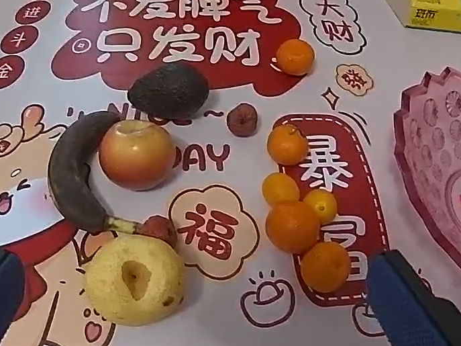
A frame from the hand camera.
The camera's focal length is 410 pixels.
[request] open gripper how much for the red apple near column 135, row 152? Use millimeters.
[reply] roughly 64 millimeters
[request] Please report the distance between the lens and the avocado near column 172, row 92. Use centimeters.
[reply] Roughly 39.9 centimeters from the viewpoint.
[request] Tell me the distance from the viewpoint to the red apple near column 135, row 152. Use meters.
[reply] Its depth is about 0.344 meters.
